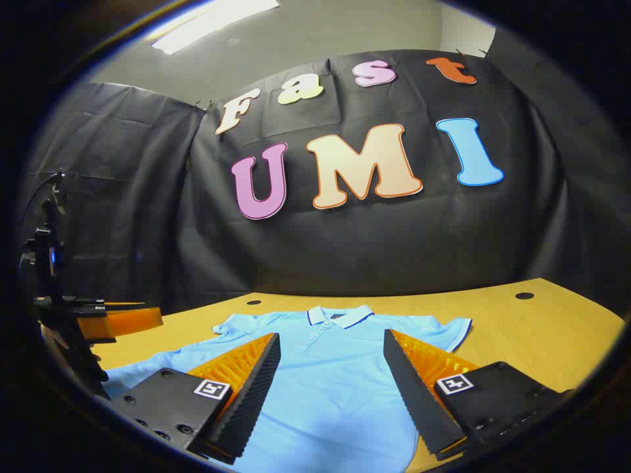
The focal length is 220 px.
Check which of the spot at pixel (451,177) and the spot at pixel (220,110) is farther from the camera.
A. the spot at pixel (451,177)
B. the spot at pixel (220,110)
Answer: B
What is the depth value of the spot at pixel (462,309)?
A. 10.7 centimeters
B. 70.5 centimeters
C. 37.6 centimeters
D. 20.1 centimeters
Answer: C
What depth would a depth sensor at the camera report for the spot at pixel (177,233)?
A. 92.3 centimeters
B. 168.5 centimeters
Answer: A
Depth estimate for the spot at pixel (165,199), please.
A. 85.0 centimeters
B. 11.6 centimeters
C. 22.5 centimeters
D. 43.7 centimeters
Answer: A
What depth does the camera see the spot at pixel (312,99) at?
A. 20.5 centimeters
B. 31.4 centimeters
C. 73.3 centimeters
D. 48.0 centimeters
Answer: C
